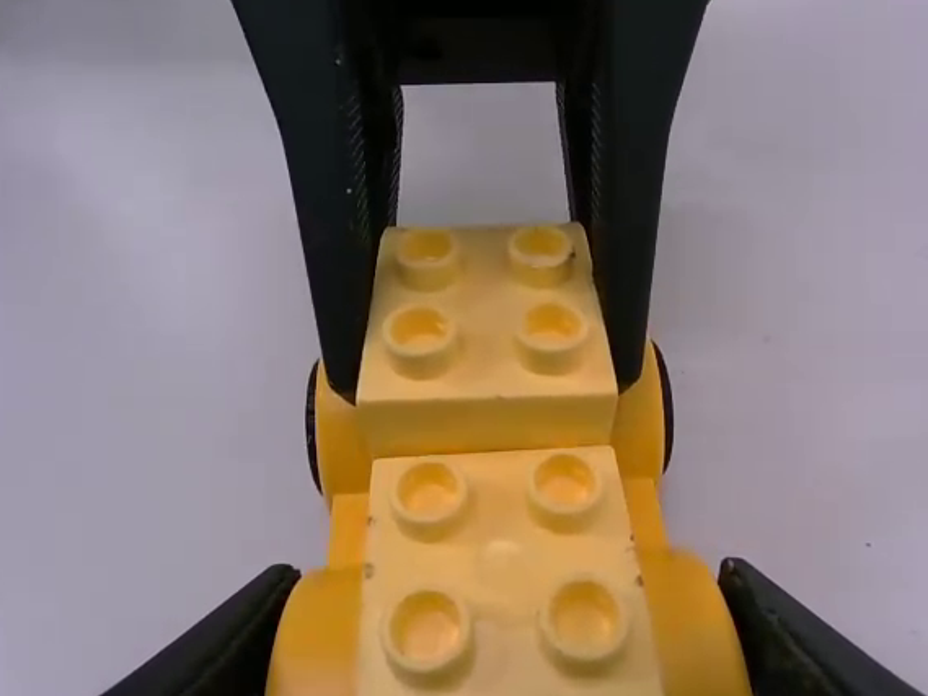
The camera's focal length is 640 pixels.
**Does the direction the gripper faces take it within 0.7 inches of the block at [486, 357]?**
No.

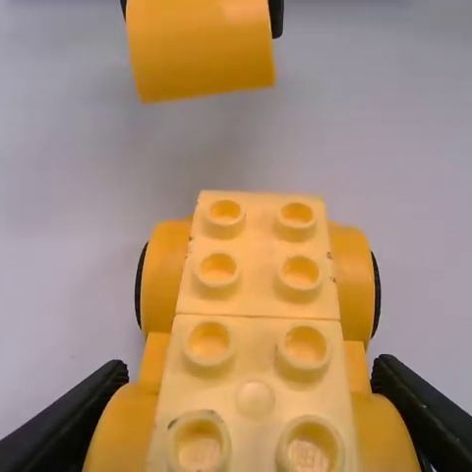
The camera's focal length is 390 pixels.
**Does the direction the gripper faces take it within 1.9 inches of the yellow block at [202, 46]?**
No.

